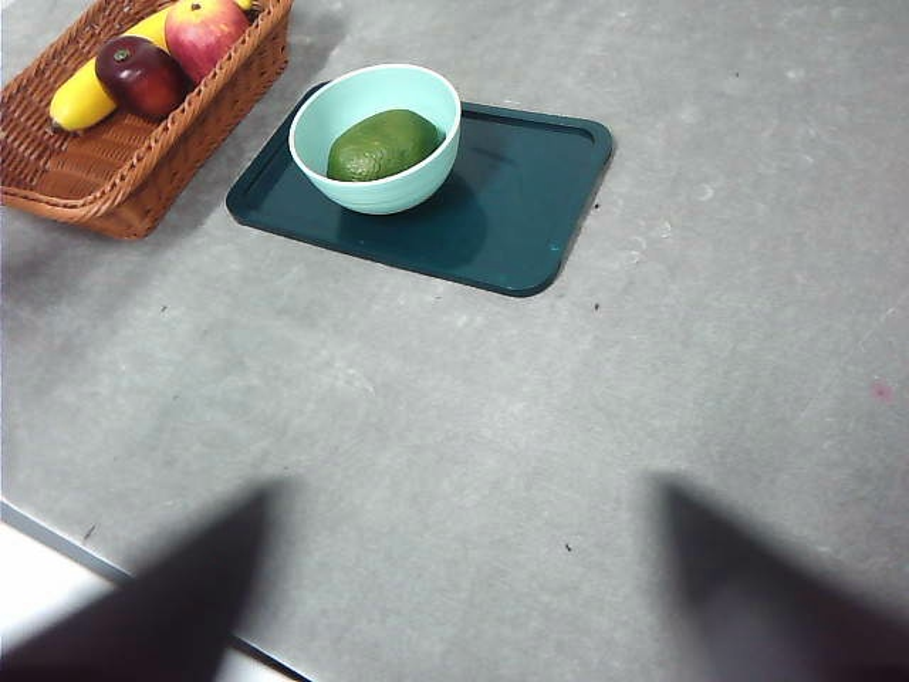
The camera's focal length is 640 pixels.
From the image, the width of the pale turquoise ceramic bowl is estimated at 12 cm.
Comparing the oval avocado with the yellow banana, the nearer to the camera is the oval avocado.
